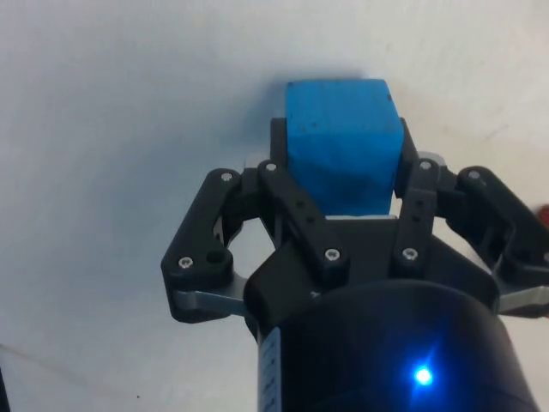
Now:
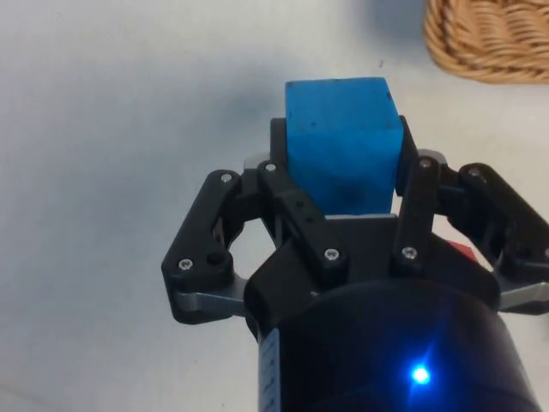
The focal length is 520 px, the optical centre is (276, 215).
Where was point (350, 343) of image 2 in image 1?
on the gripper
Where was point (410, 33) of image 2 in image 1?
out of view
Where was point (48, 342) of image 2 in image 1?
[87, 302]
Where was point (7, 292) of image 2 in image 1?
[42, 245]
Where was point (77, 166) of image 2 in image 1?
[132, 99]
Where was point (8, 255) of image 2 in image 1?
[44, 203]
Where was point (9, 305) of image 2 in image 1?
[43, 259]
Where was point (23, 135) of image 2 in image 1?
[66, 55]
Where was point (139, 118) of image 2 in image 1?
[215, 41]
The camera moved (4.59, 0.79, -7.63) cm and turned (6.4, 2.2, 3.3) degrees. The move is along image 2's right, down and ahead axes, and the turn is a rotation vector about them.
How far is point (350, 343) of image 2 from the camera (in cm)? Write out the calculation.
Same point in image 1: it moves with the camera, so can't triangulate
Depth ≈ 10.9 cm
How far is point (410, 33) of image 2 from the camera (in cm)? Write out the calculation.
Same point in image 1: out of view, so can't triangulate
Depth ≈ 32.4 cm
